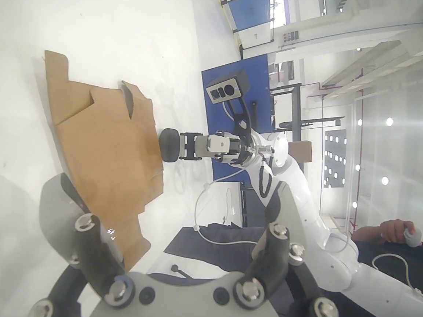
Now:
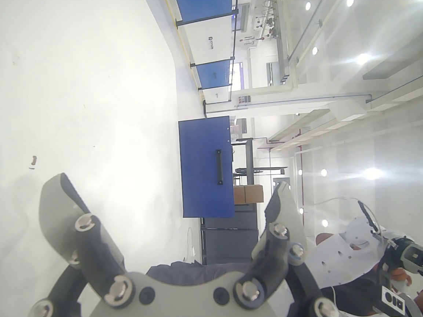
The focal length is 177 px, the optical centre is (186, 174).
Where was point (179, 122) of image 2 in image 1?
[203, 72]
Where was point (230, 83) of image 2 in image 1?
[272, 18]
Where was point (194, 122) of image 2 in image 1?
[221, 70]
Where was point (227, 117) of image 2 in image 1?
[263, 57]
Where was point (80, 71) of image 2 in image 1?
[31, 12]
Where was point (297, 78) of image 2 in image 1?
[358, 2]
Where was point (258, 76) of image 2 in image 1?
[308, 5]
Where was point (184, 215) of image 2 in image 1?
[214, 180]
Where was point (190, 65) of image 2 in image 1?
[221, 3]
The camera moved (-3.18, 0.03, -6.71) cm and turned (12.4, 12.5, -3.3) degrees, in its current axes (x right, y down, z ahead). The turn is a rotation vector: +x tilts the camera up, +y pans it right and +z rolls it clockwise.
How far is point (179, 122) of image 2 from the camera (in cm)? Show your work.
In image 1: (203, 72)
Lens distortion: small
With the camera's turn undone = (203, 72) rotated by (-12.4, -12.5, 3.3) degrees = (169, 118)
Parallax in x = 169 - 179 = -10 px
Pixels from centre = 169 - 186 = -17 px
Depth = (focal length * move right - pixels from centre * move ahead) / parallax = (177 * (-3.18) - (-17) * (-6.71)) / (-10) = (-562.86 - 114.07) / (-10) = -676.93 / (-10) = 67.7 cm
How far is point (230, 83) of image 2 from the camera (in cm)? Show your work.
In image 1: (272, 18)
Lens distortion: too large to triangulate
Depth by eye ≈ 504.2 cm
